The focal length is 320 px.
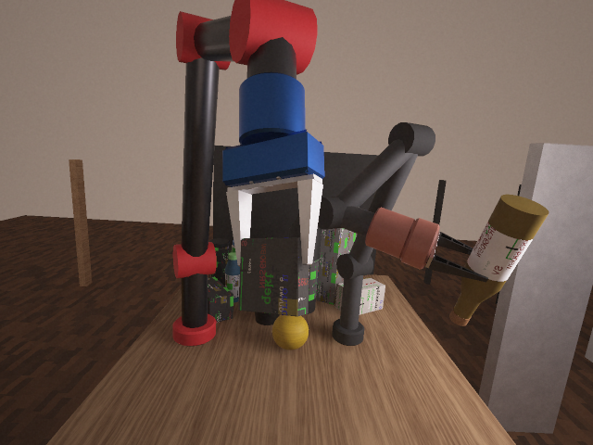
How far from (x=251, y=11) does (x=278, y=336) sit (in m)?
0.60

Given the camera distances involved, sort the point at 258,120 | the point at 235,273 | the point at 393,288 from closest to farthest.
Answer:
1. the point at 258,120
2. the point at 235,273
3. the point at 393,288

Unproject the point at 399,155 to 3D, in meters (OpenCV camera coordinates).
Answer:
(0.186, -0.121, 0.580)

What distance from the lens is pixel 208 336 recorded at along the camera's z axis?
734 mm

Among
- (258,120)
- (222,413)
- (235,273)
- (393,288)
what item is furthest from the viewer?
(393,288)

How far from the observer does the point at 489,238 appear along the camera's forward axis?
466mm

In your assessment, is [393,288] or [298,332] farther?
[393,288]

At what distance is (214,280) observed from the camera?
0.92 meters

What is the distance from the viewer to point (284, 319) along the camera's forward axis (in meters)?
0.72

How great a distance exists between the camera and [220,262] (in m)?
1.02

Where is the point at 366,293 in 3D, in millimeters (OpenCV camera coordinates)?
(197, 200, 907)

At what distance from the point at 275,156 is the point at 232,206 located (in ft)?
0.26

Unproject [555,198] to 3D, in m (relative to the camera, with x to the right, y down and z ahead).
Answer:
(1.094, -0.100, 1.359)

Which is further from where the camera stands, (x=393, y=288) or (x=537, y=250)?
(x=537, y=250)

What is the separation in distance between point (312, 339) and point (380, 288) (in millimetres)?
273

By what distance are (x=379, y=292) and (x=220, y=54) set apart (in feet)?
2.42

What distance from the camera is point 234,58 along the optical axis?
378 millimetres

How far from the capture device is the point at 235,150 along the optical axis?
35.6 cm

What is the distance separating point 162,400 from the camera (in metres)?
0.56

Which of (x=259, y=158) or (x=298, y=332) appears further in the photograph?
(x=298, y=332)

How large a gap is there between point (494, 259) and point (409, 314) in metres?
0.51

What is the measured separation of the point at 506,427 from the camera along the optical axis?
1598mm

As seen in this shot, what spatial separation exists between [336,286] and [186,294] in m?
0.44
